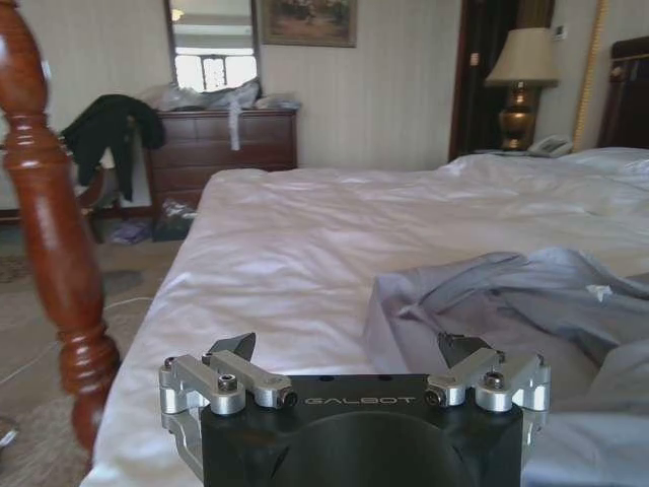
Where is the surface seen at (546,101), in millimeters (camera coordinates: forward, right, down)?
(2648, 1468, -980)

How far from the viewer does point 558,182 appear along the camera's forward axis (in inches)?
49.24

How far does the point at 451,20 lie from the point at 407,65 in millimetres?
550

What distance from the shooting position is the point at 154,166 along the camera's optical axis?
9.897 ft

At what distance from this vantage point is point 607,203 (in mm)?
1038

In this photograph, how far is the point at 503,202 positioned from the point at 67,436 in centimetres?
143.1

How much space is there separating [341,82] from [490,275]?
10.948 feet

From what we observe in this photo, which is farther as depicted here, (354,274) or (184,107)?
(184,107)

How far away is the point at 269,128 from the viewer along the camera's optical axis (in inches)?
121.42

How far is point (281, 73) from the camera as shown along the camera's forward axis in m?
3.431

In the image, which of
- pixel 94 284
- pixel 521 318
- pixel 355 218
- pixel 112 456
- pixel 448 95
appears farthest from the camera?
pixel 448 95

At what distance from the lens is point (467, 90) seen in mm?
3675

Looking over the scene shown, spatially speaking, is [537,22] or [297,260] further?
[537,22]

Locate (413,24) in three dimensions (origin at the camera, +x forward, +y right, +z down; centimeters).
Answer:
(351.6, 77.0, -198.4)

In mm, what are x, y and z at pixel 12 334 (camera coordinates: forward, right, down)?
(1693, -1341, 366)

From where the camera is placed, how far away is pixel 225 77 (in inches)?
130.13

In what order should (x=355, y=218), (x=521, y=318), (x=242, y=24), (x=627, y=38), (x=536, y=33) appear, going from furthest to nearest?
(x=242, y=24) → (x=536, y=33) → (x=627, y=38) → (x=355, y=218) → (x=521, y=318)

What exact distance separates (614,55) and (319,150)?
7.444ft

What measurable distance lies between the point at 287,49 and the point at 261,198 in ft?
8.627

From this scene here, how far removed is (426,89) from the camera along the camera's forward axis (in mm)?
3727

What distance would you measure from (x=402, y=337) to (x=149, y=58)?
3510 millimetres

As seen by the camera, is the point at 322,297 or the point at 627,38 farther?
the point at 627,38

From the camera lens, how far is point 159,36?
3134mm
